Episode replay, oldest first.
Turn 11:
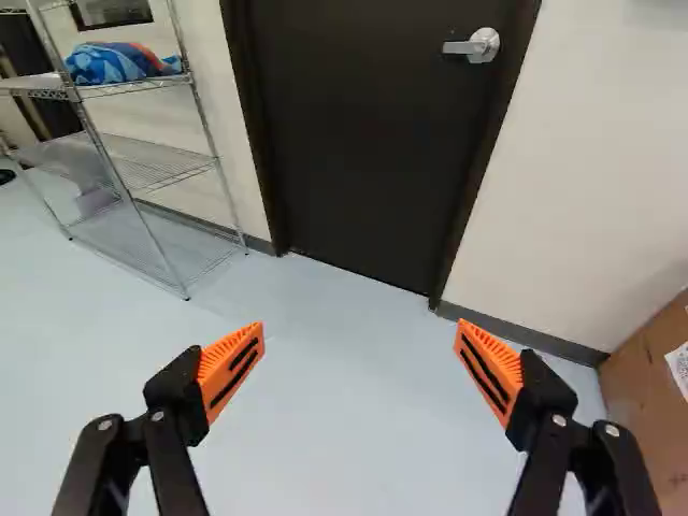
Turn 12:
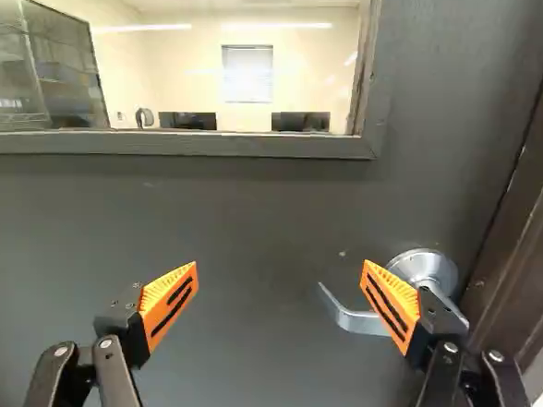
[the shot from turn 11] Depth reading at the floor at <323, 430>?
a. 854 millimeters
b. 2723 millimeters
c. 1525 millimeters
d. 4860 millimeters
a
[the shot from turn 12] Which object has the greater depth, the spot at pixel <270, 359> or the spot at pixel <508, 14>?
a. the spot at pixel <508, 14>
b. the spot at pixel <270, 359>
b
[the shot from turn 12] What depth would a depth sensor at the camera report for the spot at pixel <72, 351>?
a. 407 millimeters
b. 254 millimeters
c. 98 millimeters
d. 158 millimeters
c
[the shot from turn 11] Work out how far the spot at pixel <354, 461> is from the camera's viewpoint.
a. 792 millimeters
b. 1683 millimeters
a
